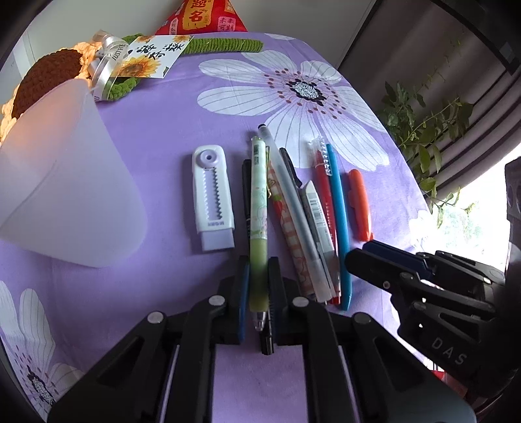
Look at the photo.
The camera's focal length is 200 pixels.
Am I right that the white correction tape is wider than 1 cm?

Yes.

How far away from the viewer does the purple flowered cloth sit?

15.1 cm.

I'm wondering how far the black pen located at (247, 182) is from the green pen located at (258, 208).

2.6 cm.

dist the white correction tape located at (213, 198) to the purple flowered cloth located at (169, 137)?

7.8 cm.

